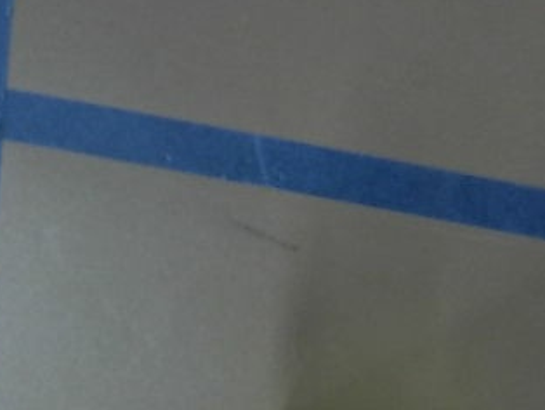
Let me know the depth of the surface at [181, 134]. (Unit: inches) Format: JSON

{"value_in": 6.3}

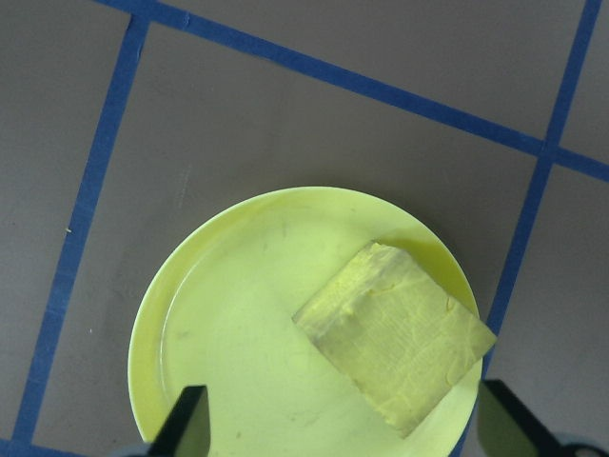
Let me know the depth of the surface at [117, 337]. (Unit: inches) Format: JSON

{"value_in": 9.1}

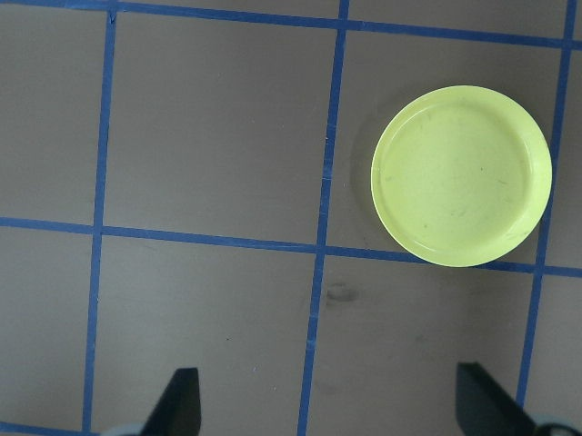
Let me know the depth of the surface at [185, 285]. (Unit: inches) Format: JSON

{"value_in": 18.2}

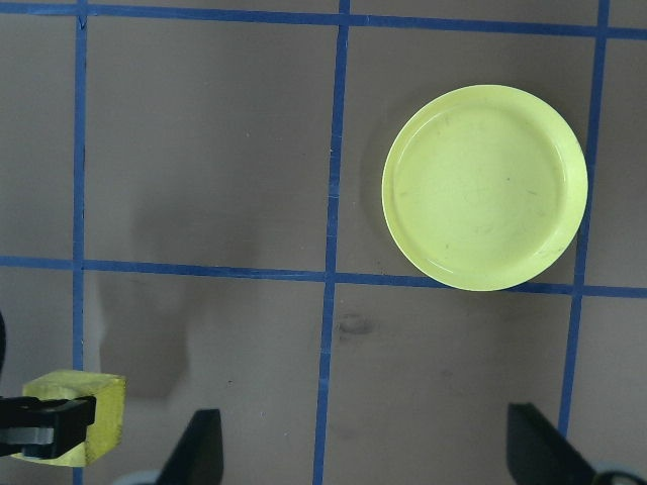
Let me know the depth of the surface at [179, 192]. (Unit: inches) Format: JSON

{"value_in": 17.5}

